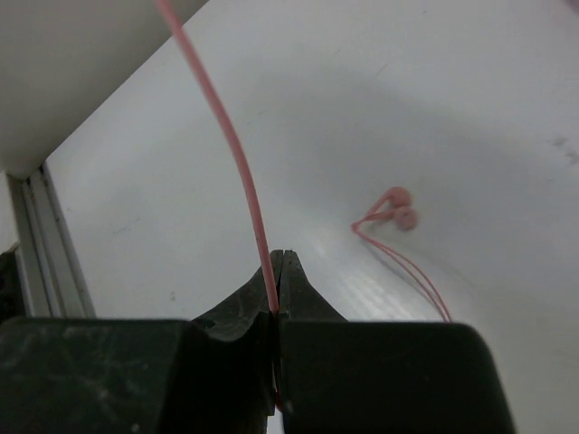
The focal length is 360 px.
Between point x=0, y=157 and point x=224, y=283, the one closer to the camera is point x=224, y=283.
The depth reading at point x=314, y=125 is 351 mm.
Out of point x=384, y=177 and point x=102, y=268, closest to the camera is point x=384, y=177.
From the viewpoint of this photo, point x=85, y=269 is 399 mm away.
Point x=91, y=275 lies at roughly 390 mm from the camera.
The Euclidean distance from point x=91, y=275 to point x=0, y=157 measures 345 mm.
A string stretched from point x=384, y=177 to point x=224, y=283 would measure 164 mm.
